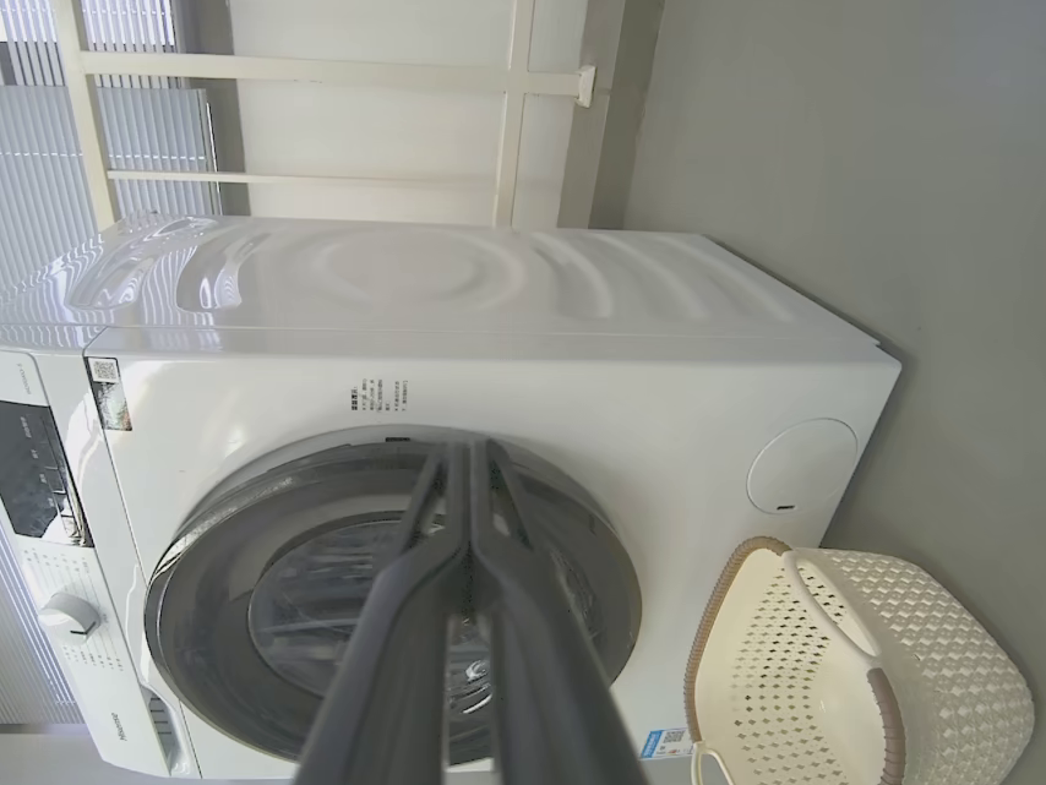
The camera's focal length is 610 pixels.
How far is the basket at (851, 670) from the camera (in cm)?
53.2
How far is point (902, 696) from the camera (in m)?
0.362
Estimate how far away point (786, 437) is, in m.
0.513
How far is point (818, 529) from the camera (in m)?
0.572
